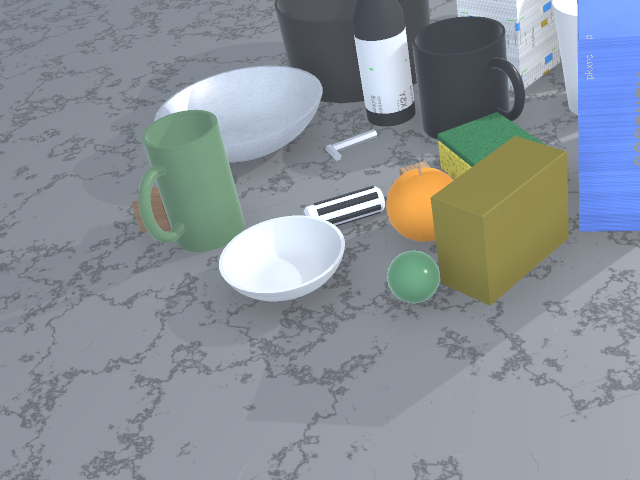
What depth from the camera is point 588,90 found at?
647 millimetres

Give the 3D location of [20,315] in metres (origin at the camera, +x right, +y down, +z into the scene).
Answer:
(-0.254, 0.064, 0.761)

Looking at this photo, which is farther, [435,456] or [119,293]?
[119,293]

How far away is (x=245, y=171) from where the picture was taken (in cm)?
89.4

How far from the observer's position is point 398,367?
63.1 cm

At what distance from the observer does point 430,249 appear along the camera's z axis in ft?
2.416

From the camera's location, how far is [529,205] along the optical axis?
658 millimetres

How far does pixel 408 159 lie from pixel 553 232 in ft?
0.664

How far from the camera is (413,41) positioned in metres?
0.855

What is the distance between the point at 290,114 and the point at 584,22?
15.06 inches

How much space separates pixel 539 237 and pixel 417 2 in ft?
1.205

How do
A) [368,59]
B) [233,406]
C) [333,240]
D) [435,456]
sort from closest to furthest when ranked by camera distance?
[435,456] < [233,406] < [333,240] < [368,59]

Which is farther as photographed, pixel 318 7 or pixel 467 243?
pixel 318 7

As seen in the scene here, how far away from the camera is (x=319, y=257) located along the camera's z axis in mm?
744

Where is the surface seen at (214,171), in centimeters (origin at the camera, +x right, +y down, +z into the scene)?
(-8.9, -5.8, 75.6)

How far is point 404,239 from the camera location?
0.754 meters

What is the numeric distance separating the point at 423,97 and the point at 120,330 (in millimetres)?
366
